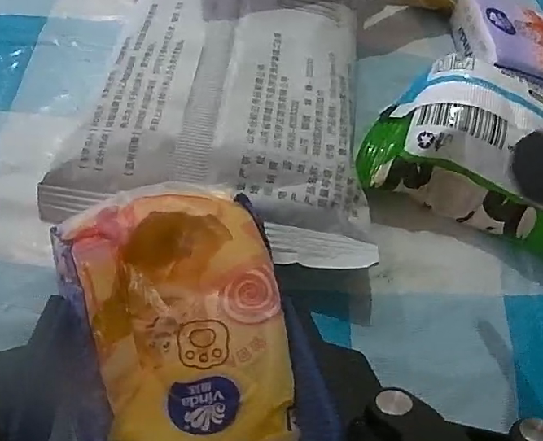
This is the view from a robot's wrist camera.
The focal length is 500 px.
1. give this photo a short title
gripper among packets on checked cloth
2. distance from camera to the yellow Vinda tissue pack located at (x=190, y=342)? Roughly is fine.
I'd estimate 4 inches.
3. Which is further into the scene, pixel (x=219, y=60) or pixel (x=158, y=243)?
pixel (x=219, y=60)
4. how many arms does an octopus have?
an octopus has eight arms.
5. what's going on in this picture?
a dark gripper is at a yellow and purple vinda pack, with a grey printed packet, a green and white packet and a purplish pack around it on a blue and white checked surface.
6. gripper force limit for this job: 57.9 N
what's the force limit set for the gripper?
57.9 N
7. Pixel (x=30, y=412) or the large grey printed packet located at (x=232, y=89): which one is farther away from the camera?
That's the large grey printed packet located at (x=232, y=89).
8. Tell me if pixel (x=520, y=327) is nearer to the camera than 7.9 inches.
Yep.
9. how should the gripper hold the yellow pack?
gently by its sides, without squashing it
